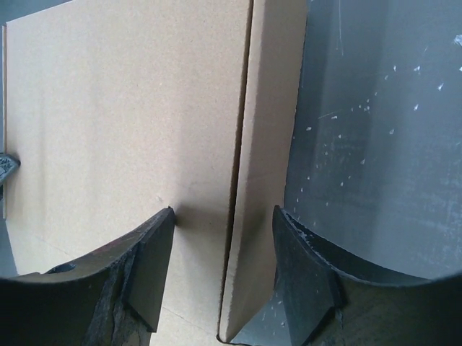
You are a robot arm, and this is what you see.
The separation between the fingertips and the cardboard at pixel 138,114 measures 7.5cm.
